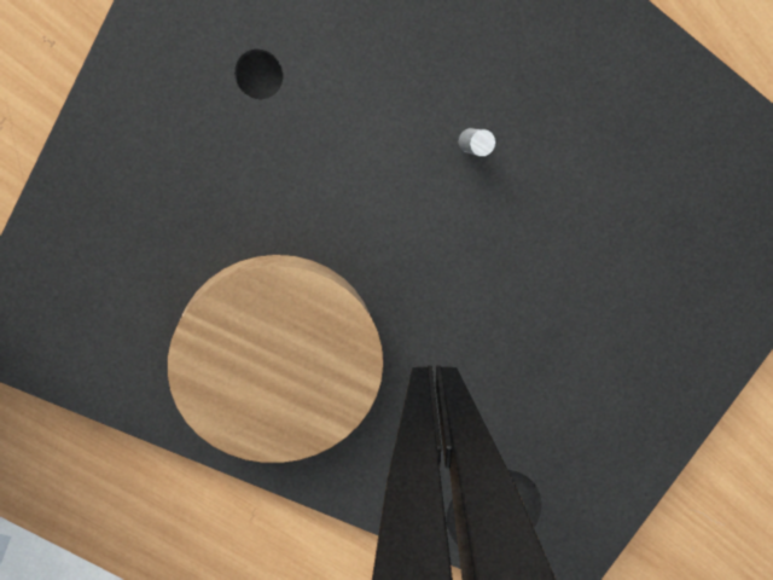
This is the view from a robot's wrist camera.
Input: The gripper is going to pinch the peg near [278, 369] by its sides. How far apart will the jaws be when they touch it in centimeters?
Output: 5.3
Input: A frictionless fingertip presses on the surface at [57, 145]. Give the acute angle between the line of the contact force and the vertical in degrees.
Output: 0
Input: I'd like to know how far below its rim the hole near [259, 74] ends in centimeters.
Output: 0.7
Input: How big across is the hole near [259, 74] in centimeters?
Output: 1.1
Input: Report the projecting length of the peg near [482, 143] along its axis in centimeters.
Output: 1.0
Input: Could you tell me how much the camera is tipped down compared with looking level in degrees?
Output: 71
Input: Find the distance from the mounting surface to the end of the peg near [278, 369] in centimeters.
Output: 1.2
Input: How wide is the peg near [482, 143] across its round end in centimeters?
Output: 0.6
